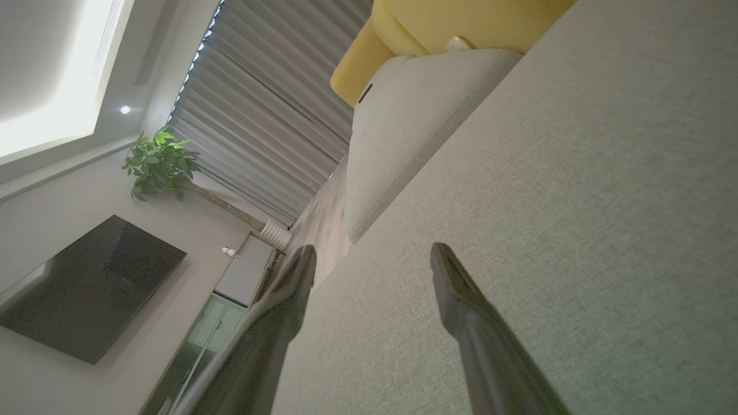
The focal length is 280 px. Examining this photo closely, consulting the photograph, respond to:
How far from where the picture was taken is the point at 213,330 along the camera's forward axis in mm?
2194

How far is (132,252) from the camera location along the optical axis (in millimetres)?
2489

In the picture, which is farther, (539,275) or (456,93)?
(456,93)

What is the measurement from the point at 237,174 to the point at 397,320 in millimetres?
4352

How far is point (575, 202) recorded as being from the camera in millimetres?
182

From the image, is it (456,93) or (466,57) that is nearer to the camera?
(456,93)

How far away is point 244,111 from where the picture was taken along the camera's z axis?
362.1 cm

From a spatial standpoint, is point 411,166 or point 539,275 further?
point 411,166

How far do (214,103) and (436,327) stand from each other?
426.0 cm

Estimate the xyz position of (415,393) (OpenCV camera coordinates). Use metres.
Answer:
(0.034, 0.119, 0.206)

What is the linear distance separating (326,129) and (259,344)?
13.060 feet

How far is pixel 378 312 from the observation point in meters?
0.293

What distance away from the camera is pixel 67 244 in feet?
7.378

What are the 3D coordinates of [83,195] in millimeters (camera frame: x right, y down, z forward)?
(-2754, -341, 2632)

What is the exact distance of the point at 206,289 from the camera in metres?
2.835

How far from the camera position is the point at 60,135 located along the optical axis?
8.101 feet

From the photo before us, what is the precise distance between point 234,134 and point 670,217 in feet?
14.188

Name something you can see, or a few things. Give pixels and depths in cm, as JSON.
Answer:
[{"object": "dark wall screen", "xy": [87, 288], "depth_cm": 206.0}, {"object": "leafy plant", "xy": [158, 164], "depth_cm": 299.3}]
